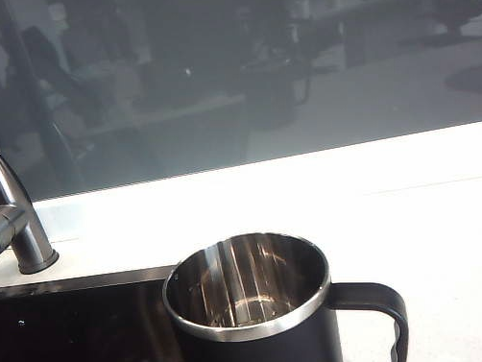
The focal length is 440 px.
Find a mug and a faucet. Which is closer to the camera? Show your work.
Mug: pixel (253, 302), depth ≈ 26.3 cm
Faucet: pixel (12, 224), depth ≈ 48.4 cm
Comparison: 26.3 < 48.4
Closer: mug
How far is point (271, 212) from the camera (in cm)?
52.0
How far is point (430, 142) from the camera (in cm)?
46.9
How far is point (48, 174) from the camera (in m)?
0.565
